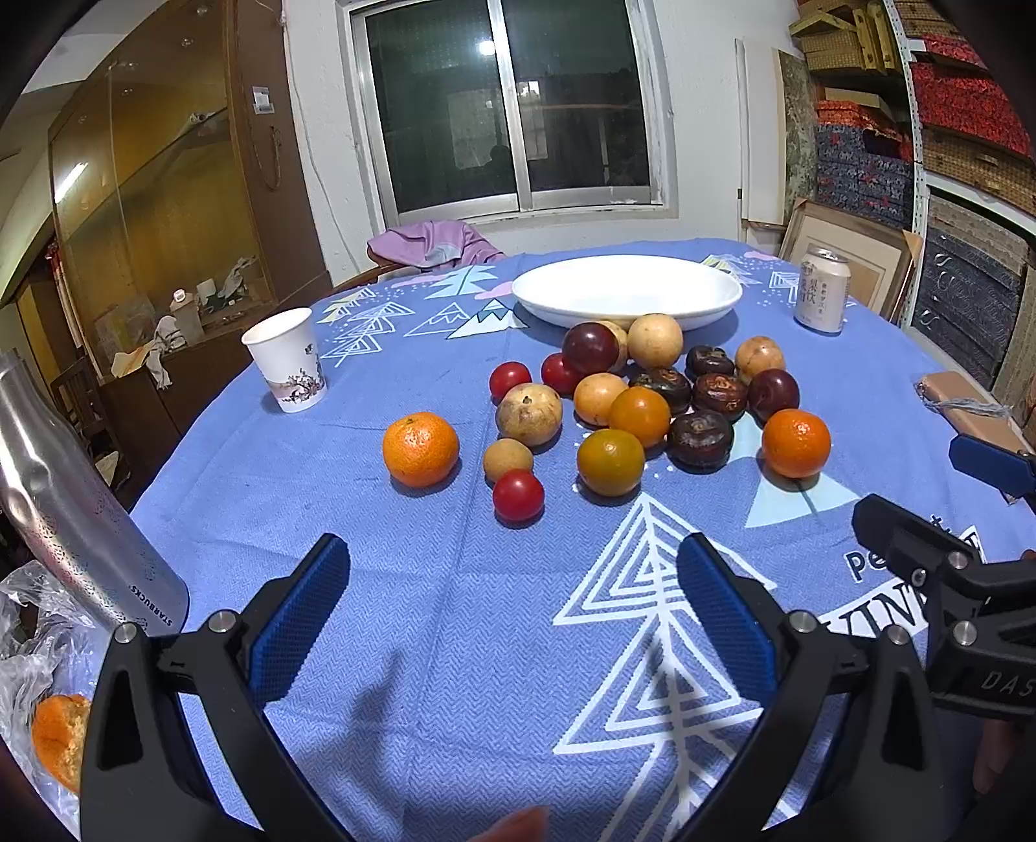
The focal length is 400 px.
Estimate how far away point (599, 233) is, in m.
1.355
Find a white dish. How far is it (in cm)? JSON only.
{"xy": [616, 287], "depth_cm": 47.1}
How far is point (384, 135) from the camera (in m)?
1.211
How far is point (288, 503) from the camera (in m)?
0.239
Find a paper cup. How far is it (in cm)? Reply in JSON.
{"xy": [282, 343], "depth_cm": 30.1}
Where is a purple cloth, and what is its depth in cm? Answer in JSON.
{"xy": [447, 243], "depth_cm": 109.6}
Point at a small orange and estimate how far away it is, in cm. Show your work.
Position in the image: (419, 445)
Edges: (385, 463), (456, 435)
Apparent size = sqrt((456 - 385)**2 + (463 - 435)**2) = 76 px
Actual size ~ 4.6 cm
Depth = focal length * actual size / apparent size = 400 * 4.6 / 76 = 24.2 cm
